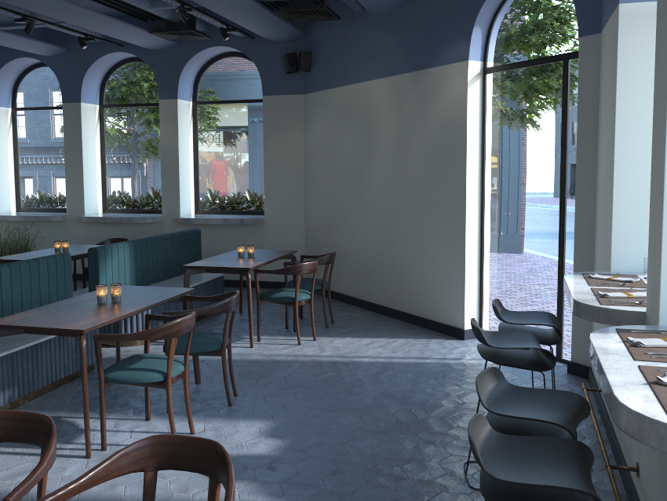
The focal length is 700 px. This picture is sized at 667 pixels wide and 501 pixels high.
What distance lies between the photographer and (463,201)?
6723 mm

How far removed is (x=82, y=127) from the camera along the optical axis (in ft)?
33.8

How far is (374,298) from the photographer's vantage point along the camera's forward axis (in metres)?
8.18

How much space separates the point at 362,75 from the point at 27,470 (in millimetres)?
5709

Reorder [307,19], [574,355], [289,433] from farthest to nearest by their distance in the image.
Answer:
[307,19] → [574,355] → [289,433]

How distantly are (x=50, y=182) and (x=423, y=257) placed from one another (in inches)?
267

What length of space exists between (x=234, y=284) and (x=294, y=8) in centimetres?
408

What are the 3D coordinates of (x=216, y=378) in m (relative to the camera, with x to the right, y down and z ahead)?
(-0.94, 1.03, 5.61)

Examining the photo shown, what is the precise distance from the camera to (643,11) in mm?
4286

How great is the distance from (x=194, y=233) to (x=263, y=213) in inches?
78.4

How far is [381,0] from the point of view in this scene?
7.04 m

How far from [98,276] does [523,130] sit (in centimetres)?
414

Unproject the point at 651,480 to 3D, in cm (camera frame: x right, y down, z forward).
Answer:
(138, 100, 308)

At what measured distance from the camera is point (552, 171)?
6023 millimetres

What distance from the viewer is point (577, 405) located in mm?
2767

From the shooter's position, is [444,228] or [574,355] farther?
[444,228]

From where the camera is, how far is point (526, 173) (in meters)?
6.27

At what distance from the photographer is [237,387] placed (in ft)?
17.6

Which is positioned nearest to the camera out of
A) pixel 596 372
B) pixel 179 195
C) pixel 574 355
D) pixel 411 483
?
pixel 596 372

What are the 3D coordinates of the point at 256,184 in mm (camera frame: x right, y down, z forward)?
(-1141, -967, 10227)

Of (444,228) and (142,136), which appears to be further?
(142,136)

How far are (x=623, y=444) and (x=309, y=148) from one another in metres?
6.28

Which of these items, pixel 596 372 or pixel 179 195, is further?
pixel 179 195
